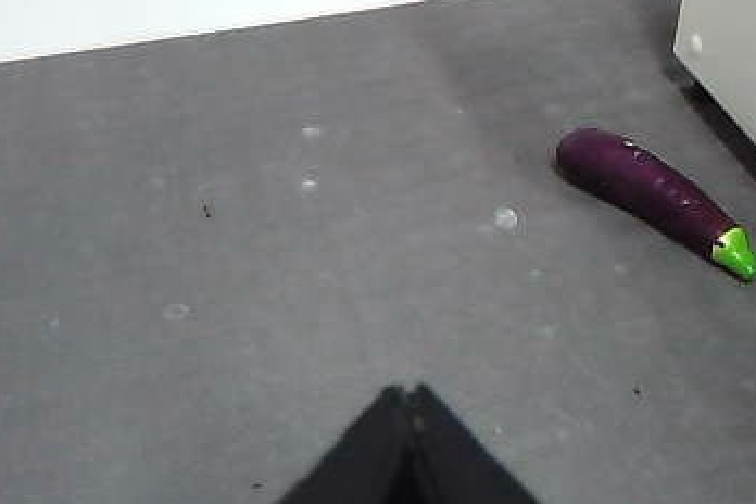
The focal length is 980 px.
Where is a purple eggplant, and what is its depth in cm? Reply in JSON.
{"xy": [598, 161], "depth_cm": 67.9}
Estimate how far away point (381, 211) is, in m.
0.691
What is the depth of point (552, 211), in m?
0.685
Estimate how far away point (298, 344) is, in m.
0.593
